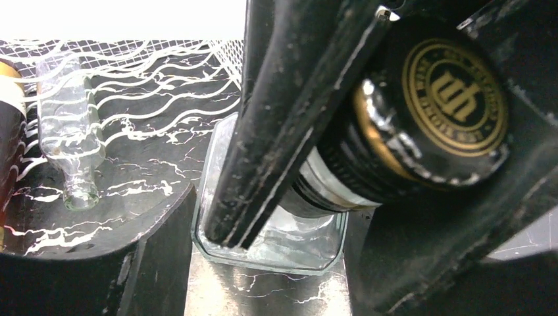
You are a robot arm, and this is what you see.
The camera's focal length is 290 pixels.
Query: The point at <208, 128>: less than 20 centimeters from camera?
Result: No.
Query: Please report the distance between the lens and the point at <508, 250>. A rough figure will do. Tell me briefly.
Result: I'd estimate 29 centimeters.
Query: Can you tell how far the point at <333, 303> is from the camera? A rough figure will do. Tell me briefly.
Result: Looks like 26 centimeters.
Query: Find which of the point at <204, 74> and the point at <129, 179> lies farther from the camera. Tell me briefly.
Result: My answer is the point at <204, 74>.
